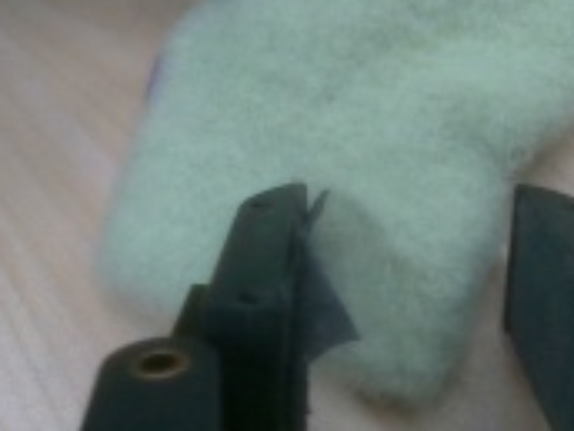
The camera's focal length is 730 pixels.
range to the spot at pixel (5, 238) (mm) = 138
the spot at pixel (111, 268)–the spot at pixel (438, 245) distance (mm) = 43
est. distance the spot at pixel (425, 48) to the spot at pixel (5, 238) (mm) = 86
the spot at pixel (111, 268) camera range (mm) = 99
